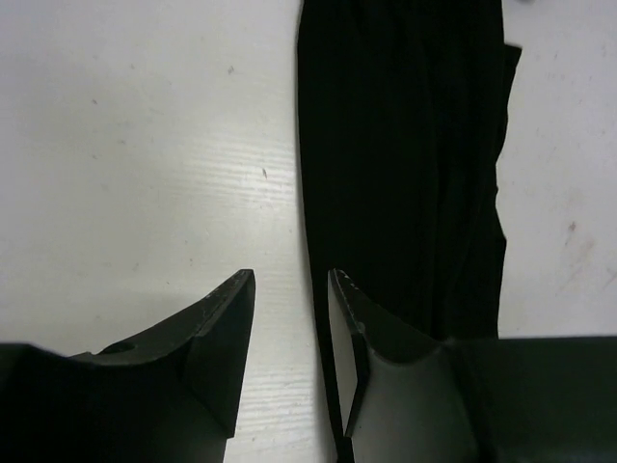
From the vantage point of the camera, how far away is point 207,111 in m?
0.222

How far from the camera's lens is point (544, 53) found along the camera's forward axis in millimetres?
341

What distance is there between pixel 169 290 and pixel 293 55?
16.7cm

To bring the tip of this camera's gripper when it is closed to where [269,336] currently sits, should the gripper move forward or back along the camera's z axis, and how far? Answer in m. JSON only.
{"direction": "forward", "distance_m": 0.084}

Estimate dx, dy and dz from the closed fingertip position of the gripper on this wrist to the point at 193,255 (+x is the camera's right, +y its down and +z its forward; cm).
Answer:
(-5.7, -0.6, 6.7)

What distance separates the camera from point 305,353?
243 mm

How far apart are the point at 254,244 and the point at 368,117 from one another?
119 millimetres

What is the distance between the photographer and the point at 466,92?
295 millimetres

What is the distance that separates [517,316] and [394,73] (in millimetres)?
226

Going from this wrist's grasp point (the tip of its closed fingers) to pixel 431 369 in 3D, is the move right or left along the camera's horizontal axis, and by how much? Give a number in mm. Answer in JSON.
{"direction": "right", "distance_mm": 19}

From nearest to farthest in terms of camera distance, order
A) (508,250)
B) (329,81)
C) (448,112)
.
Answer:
(329,81) < (448,112) < (508,250)

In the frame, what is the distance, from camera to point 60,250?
0.191 m

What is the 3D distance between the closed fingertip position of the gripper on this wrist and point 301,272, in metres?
0.093

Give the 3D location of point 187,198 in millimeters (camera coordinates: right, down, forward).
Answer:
(-66, -22, 216)

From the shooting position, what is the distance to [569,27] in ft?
1.167

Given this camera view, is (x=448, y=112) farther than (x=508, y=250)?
No

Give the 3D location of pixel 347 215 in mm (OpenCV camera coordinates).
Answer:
(31, -14, 250)

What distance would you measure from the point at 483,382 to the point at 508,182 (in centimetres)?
33.5

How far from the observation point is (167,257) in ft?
0.691

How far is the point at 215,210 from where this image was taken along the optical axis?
22.2 cm

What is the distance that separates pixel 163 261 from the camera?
0.689ft

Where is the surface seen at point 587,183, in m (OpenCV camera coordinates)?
(0.279, -0.052, 0.362)

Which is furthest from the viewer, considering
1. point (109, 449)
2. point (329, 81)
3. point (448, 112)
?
point (448, 112)

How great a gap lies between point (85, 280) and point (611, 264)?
0.462m

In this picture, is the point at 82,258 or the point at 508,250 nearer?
the point at 82,258

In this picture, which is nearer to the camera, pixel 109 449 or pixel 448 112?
pixel 109 449

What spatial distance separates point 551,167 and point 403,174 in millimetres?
174
